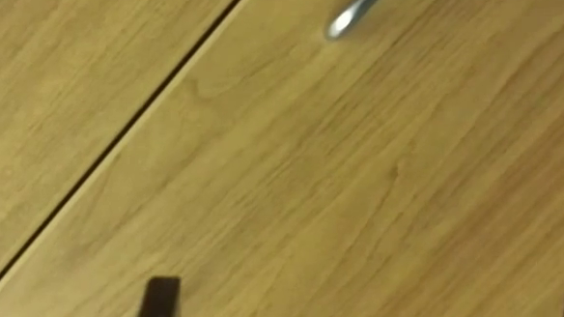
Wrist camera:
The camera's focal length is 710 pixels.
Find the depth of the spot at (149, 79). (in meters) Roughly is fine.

0.29 meters

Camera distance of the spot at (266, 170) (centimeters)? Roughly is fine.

30 centimeters

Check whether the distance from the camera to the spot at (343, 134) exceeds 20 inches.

no

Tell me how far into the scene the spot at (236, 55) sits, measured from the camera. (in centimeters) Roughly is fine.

30 centimeters

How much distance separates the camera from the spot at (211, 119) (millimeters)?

298 millimeters

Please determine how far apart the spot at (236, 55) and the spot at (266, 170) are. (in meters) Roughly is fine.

0.05 meters

